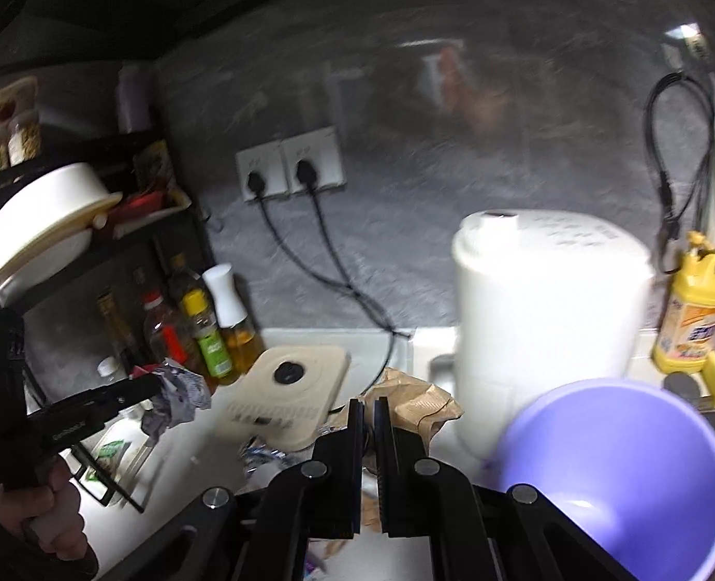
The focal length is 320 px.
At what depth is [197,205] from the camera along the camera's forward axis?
52.9cm

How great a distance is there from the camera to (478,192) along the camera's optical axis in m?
0.409

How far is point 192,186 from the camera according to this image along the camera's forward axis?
51.8 cm

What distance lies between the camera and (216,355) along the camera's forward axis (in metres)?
0.529

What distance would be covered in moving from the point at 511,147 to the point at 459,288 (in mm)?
241

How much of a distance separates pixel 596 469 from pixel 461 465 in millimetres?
168

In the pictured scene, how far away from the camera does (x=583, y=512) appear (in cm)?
19.8

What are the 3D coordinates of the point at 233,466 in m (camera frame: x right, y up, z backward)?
(-0.177, -0.241, -0.372)

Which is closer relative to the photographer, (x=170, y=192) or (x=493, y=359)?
(x=493, y=359)

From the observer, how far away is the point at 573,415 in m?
0.198

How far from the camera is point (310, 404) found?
43.7 centimetres

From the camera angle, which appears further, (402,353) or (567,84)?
(402,353)

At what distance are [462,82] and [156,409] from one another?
0.501 meters

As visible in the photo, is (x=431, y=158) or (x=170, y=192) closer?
(x=431, y=158)

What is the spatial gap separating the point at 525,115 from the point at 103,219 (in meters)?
0.587

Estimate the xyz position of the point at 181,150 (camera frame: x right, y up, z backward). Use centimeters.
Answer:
(-32.6, 26.9, -49.2)

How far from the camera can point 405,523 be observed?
0.188 feet
